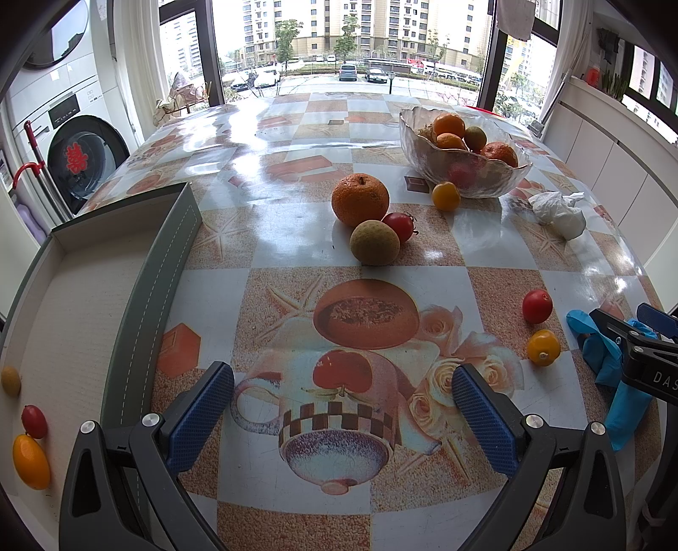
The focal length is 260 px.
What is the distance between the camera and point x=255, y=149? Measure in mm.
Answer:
approximately 249 millimetres
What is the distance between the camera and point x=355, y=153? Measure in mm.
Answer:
approximately 235 millimetres
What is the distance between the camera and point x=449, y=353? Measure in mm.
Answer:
approximately 118 millimetres
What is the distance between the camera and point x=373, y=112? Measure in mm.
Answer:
approximately 325 millimetres
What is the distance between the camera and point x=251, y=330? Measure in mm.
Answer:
approximately 125 millimetres
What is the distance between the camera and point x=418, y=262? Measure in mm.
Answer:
approximately 152 millimetres
